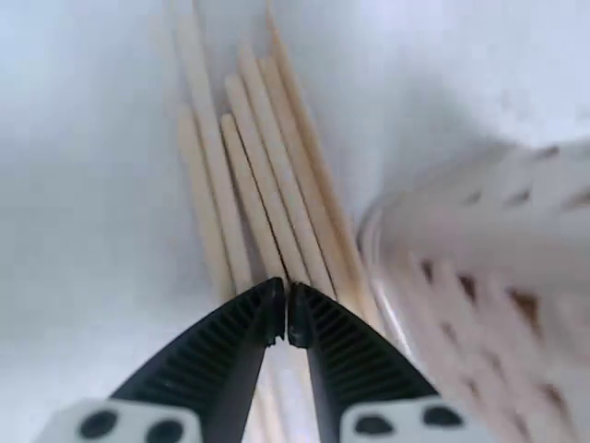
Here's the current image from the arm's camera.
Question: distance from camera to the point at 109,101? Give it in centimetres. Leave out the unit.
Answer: 11.7

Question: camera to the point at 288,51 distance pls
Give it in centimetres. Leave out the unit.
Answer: 12.5

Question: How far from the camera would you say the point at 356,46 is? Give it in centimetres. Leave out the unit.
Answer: 12.8

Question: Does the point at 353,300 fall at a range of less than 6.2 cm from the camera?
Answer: Nope

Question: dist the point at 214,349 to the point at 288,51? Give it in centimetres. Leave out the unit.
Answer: 8.7

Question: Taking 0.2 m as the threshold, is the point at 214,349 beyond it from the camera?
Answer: Nope

